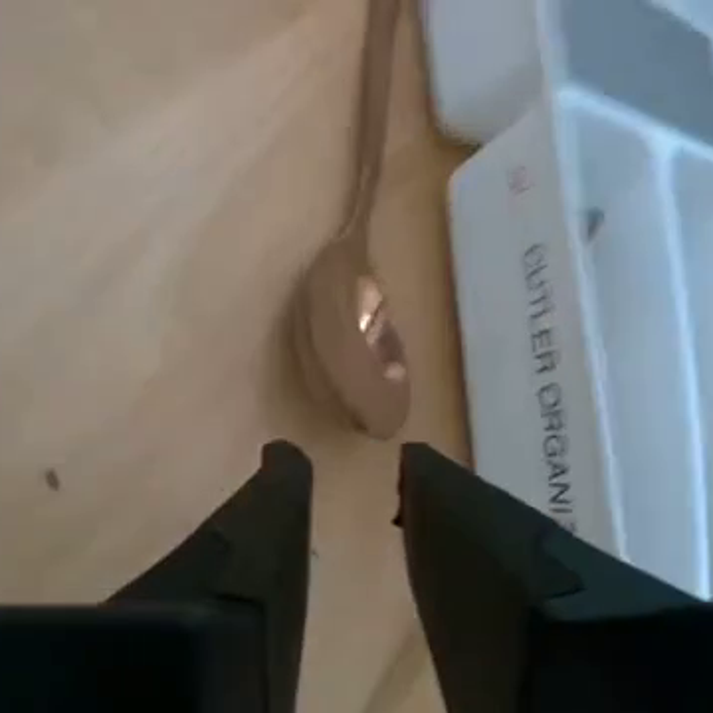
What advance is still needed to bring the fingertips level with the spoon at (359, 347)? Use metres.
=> around 0.04 m
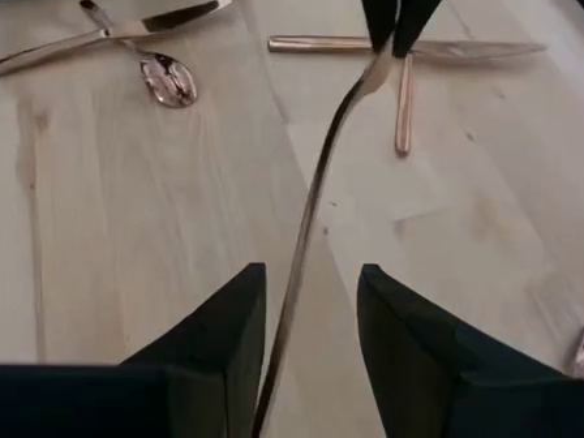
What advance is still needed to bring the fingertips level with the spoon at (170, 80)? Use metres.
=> around 0.26 m
